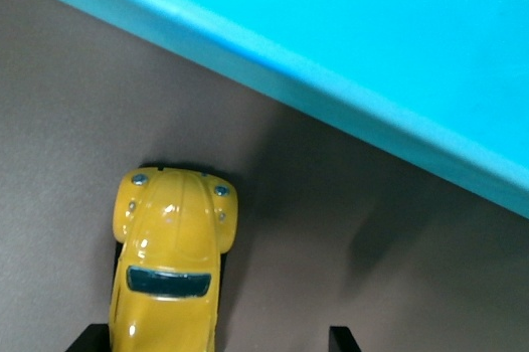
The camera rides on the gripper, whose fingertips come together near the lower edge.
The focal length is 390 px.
How big is the sideways gap from the hand to the car, and which way? I need it in centimetres. Roughly is fine.
2 cm left
